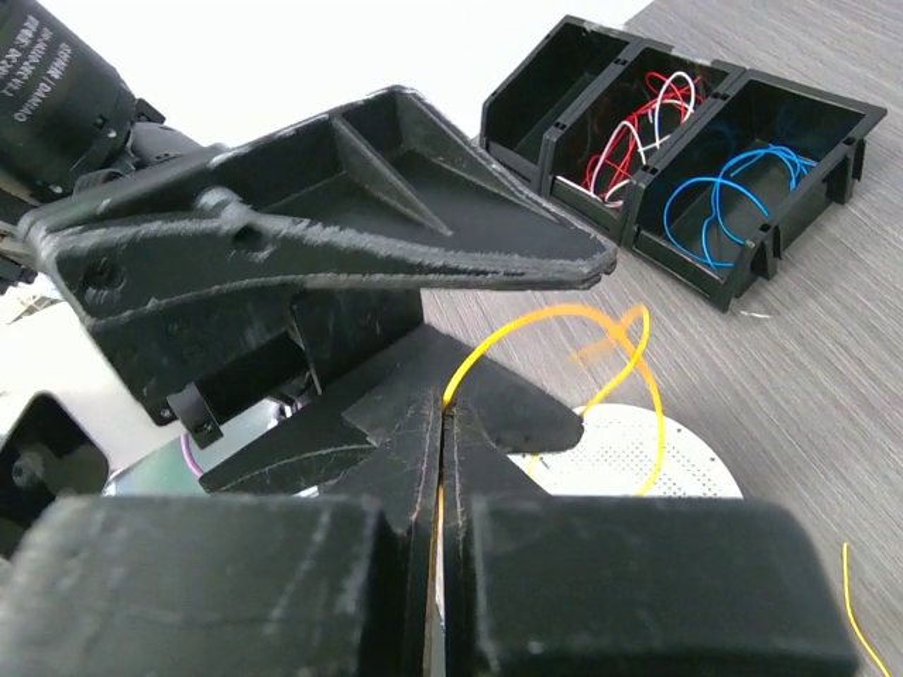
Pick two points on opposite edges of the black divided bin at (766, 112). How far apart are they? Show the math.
Real size ≈ 13.1 cm
Edge pixels: (696, 120), (805, 228)
Size in pixels = sqrt((805 - 696)^2 + (228 - 120)^2) = 153 px
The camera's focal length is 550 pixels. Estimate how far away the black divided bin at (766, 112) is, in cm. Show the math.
Distance = focal length * real size / size in pixels = 550 * 13.1 / 153 = 47.1 cm
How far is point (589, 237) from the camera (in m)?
0.131
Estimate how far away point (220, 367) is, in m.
0.164
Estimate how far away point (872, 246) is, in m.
0.445
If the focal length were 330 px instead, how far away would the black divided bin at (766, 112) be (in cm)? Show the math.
Distance = focal length * real size / size in pixels = 330 * 13.1 / 153 = 28.3 cm
